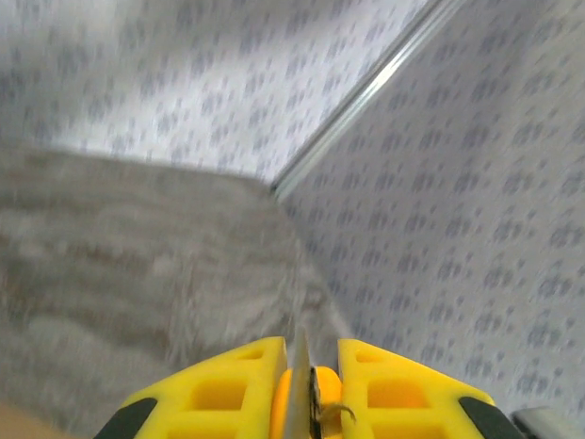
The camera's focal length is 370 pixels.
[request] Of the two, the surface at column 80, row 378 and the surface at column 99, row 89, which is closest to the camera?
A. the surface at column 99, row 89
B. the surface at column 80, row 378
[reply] B.
